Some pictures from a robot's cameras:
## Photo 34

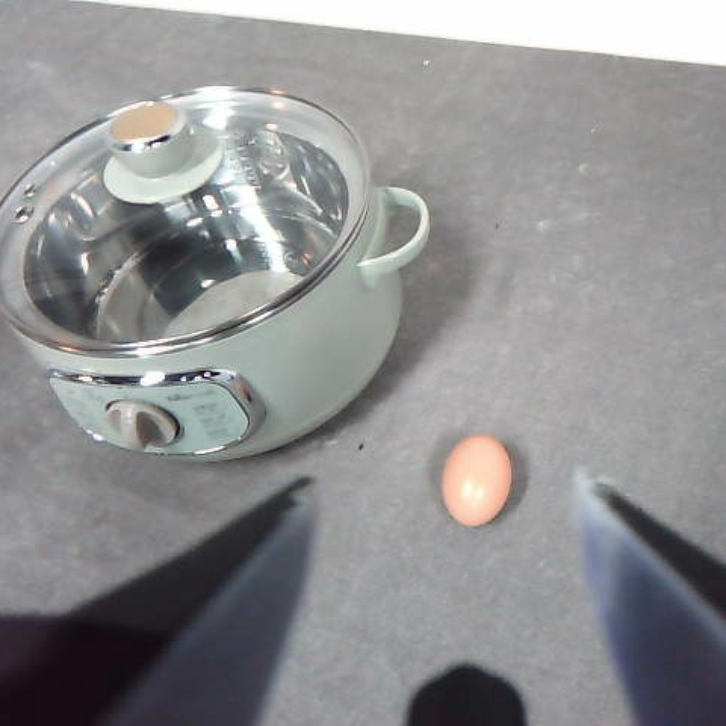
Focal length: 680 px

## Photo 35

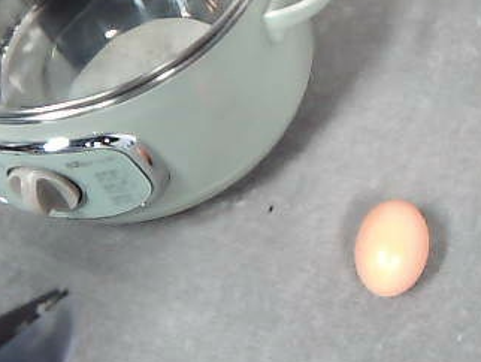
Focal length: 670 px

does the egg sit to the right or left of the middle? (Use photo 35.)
right
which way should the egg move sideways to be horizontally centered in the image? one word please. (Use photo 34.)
left
